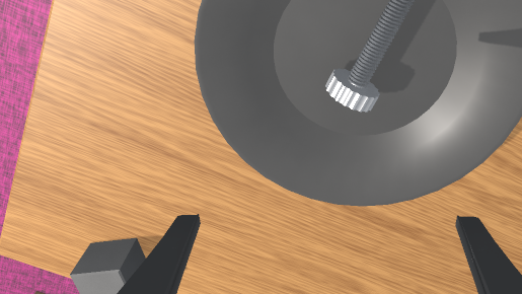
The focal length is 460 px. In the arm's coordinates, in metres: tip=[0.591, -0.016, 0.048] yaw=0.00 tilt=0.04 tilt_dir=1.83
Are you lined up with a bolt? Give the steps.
Bolt: pixel (357, 80)
Going straight down, the gripper lands at: (330, 88)
Offset right in the image ≈ 0.014 m
Offset up in the image ≈ 0.004 m
Image right, in the arm's axes = (cos(yaw), sin(yaw)) = (cos(0.00), sin(0.00)) = (1.000, 0.000)
Image up, in the arm's axes = (-sin(yaw), cos(yaw)) = (0.000, 1.000)
Move = offset right × image right + offset up × image up = 0.014 × (1.000, 0.000) + 0.004 × (0.000, 1.000) = (0.014, 0.004) m
Target = tip + move = (0.591, -0.016) + (0.014, 0.004) = (0.605, -0.012) m
Length of the move = √(0.014² + 0.004²) = 0.015 m
Lined up (within 0.02 m)? 0.015 < 0.02, so yes
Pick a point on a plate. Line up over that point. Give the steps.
Plate: pixel (325, 12)
Going straight down, the gripper lands at: (330, 88)
Offset right in the image ≈ -0.003 m
Offset up in the image ≈ 0.036 m
Image right, in the arm's axes = (cos(yaw), sin(yaw)) = (cos(0.00), sin(0.00)) = (1.000, 0.000)
Image up, in the arm's axes = (-sin(yaw), cos(yaw)) = (0.000, 1.000)
Move = offset right × image right + offset up × image up = -0.003 × (1.000, 0.000) + 0.036 × (0.000, 1.000) = (-0.003, 0.036) m
Target = tip + move = (0.591, -0.016) + (-0.003, 0.036) = (0.588, 0.020) m
Length of the move = √((-0.003)² + 0.036²) = 0.036 m
Lined up already (within 0.02 m)? 0.036 ≥ 0.02, so no
